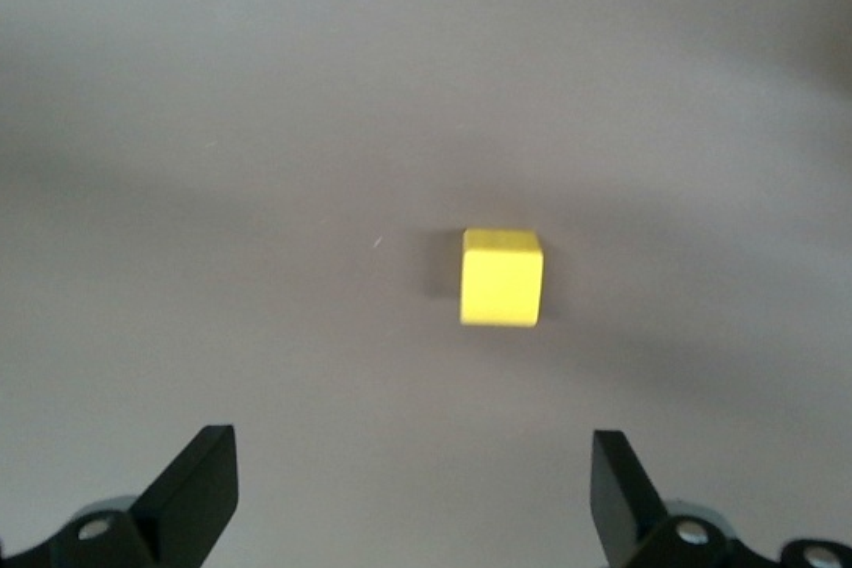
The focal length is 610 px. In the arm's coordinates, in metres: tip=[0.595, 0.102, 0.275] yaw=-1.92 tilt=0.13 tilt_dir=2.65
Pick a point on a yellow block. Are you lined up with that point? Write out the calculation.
Yellow block: at (503, 260)
Where the gripper would land: (447, 218)
Gap right in the picture: about 0.036 m
Gap up in the picture: about -0.015 m
Picture right, in the arm's axes = (cos(yaw), sin(yaw)) = (cos(-1.92), sin(-1.92)) = (-0.342, -0.940)
Picture up, in the arm's axes = (-sin(yaw), cos(yaw)) = (0.940, -0.342)
Move = gap right * picture right + gap up * picture up = 0.036 * (-0.342, -0.940) + (-0.015) * (0.940, -0.342) = (-0.026, -0.029) m
New position = tip + move = (0.595, 0.102) + (-0.026, -0.029) = (0.569, 0.073) m
Length of the move = sqrt((-0.026)^2 + (-0.029)^2) = 0.039 m
Lined up (within 0.02 m)? 0.039 >= 0.02, so no
